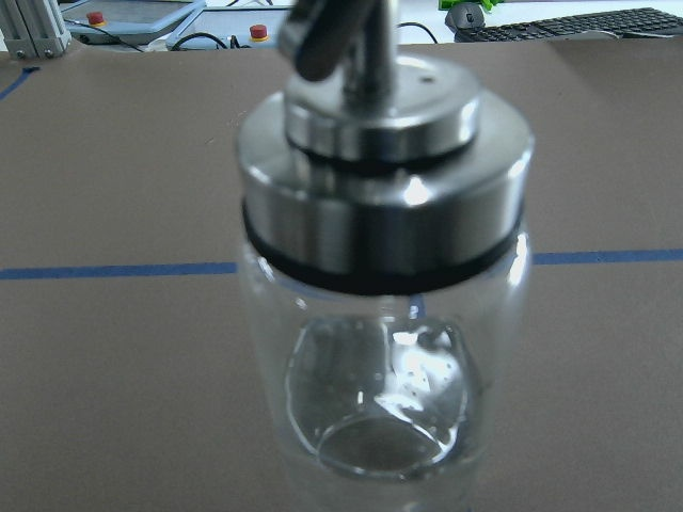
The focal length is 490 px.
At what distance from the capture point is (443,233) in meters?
0.21

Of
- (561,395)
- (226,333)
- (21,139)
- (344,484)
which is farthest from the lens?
(21,139)

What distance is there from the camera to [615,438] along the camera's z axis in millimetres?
216

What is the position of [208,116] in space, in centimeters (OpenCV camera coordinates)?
(-12.7, -13.1, 46.8)

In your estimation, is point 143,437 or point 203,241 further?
point 203,241

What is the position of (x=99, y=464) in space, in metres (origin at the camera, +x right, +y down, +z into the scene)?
(-0.105, 0.091, 0.212)

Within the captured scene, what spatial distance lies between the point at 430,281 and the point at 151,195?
0.24 metres

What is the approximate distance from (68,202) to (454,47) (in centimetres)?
46.5

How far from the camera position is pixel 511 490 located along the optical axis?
0.657 feet

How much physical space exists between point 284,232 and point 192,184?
0.20 m

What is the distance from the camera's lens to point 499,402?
231 millimetres

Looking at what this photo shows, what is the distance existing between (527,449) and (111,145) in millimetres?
396

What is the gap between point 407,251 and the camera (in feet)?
0.68

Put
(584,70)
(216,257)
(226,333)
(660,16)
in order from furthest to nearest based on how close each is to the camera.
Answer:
(660,16) > (584,70) > (216,257) > (226,333)

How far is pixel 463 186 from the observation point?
216 millimetres

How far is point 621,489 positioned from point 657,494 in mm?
14

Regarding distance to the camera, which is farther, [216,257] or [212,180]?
[212,180]

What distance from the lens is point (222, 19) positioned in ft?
3.19

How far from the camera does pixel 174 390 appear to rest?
0.24 metres

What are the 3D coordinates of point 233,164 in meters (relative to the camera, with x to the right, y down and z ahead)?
(-0.089, -0.073, 0.401)

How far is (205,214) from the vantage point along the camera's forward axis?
1.145 feet

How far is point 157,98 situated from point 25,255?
0.24m
